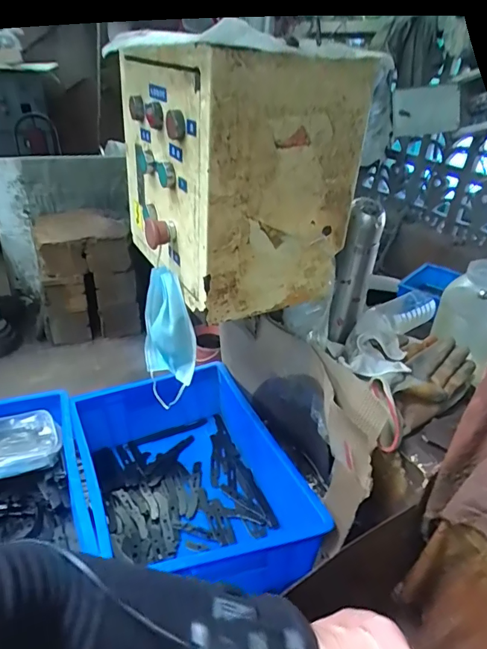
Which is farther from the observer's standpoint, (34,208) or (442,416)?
(34,208)

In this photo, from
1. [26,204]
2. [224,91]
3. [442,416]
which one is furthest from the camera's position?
[26,204]

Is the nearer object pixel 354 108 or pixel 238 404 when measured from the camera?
pixel 354 108

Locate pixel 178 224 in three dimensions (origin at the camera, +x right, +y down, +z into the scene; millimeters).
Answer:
(-82, -126, 562)

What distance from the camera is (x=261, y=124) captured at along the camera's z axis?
0.455 m

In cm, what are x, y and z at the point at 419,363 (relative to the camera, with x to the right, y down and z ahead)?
(24.9, 5.6, 63.6)

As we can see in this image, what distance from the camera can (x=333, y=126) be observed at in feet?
1.616

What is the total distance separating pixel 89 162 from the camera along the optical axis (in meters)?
2.170

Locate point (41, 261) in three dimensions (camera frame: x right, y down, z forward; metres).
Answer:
(-0.960, -0.300, 2.134)

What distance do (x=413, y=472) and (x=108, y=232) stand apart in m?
1.816

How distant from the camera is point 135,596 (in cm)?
28.9

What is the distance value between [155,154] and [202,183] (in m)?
0.157

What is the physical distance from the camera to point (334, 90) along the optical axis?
479mm

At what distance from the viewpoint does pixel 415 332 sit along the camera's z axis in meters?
0.833

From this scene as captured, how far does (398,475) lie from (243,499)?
0.977 feet

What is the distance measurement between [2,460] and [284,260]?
0.566m

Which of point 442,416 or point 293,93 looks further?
point 442,416

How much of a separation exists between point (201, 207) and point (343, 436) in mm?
334

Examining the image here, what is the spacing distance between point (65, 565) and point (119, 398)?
59.0 cm

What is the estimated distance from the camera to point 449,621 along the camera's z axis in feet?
1.702

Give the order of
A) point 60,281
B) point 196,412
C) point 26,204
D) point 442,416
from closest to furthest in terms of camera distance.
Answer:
point 442,416
point 196,412
point 60,281
point 26,204

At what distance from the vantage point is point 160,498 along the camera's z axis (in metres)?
0.783

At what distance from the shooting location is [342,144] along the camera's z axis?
50.9 centimetres
